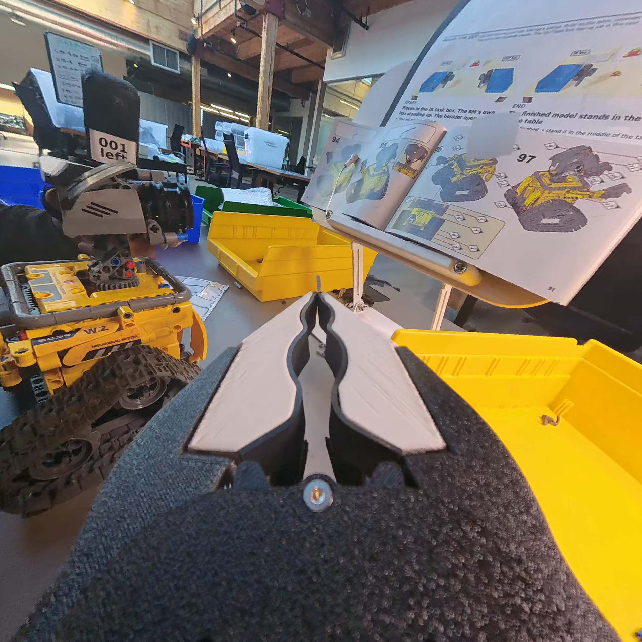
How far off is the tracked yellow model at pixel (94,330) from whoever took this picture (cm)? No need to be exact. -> 16 cm.
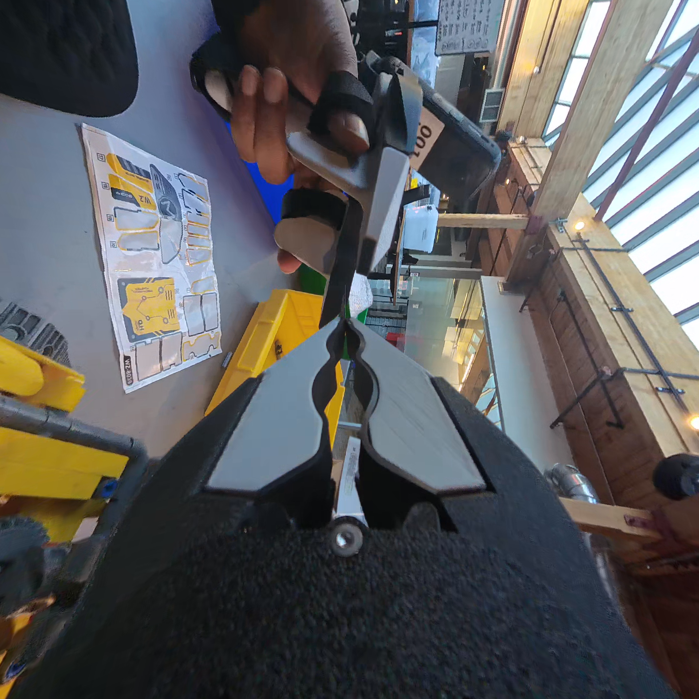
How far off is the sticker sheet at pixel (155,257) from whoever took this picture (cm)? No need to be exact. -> 26 cm.
